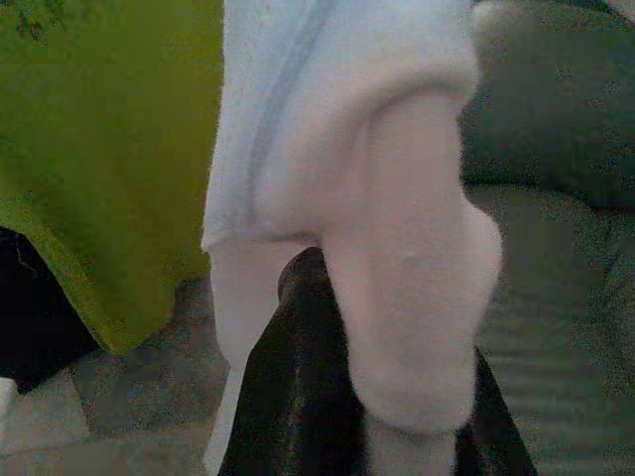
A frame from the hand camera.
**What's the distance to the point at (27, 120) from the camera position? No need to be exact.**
~320 millimetres

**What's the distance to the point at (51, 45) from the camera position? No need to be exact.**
~307 millimetres

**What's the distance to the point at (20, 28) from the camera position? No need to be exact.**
~288 millimetres

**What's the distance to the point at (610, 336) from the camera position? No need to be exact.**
~360 millimetres

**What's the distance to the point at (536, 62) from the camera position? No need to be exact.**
~399 millimetres

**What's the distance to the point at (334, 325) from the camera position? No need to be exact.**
~62 millimetres

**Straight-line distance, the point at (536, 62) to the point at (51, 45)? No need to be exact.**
~440 millimetres

